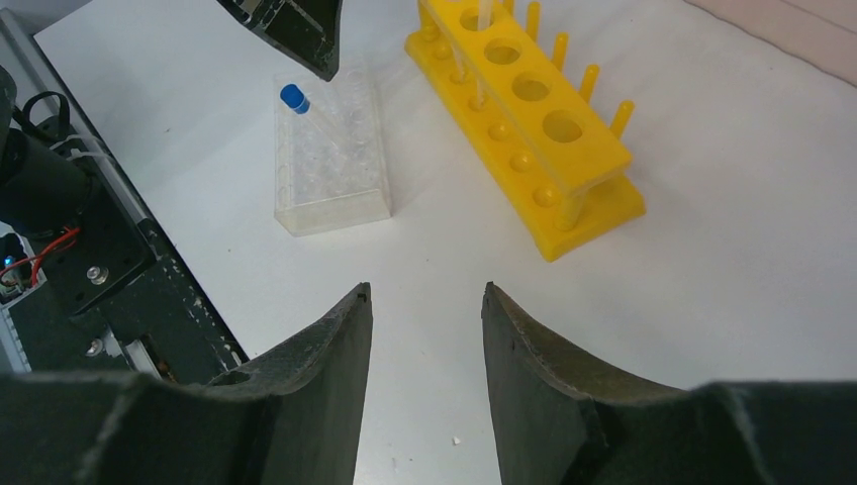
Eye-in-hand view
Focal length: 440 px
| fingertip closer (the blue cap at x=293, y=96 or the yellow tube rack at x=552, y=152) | yellow tube rack |
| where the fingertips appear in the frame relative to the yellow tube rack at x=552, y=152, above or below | below |
